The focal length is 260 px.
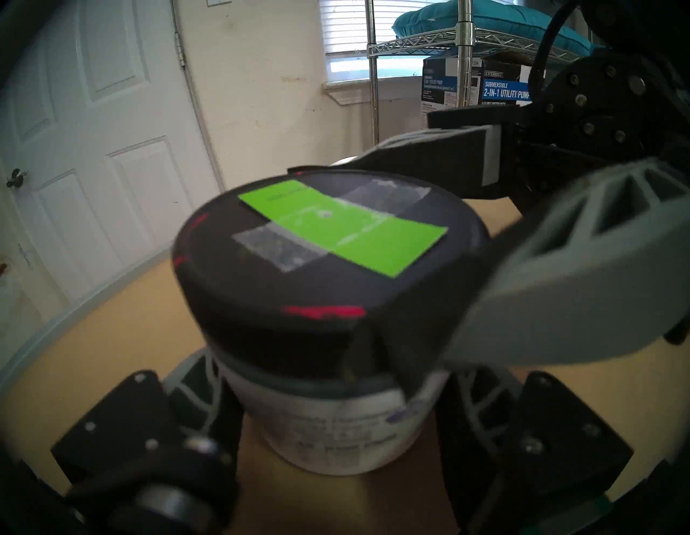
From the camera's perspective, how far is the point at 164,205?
2.848ft

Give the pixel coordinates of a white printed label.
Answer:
(336, 422)

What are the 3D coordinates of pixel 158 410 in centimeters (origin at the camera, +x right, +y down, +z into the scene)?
(-4.9, 3.8, 6.0)

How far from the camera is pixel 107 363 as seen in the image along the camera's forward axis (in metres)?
0.119

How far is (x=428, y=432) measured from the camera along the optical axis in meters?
0.092

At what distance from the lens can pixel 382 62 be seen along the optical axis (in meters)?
0.793

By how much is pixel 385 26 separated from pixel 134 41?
0.782 metres

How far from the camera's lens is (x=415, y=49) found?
0.531m

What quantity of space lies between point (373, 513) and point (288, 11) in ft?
3.269

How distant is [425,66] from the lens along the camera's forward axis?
62.6 cm

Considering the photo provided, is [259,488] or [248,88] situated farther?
[248,88]

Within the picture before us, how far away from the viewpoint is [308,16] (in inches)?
25.64

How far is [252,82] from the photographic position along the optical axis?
2.344 ft

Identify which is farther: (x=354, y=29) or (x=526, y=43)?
(x=354, y=29)

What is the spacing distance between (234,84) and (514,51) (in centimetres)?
73.6

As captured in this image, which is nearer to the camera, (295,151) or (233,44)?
(233,44)

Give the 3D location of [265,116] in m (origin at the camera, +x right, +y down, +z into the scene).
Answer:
(-0.245, -0.470, 0.781)

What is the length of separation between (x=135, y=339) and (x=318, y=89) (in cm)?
88.5
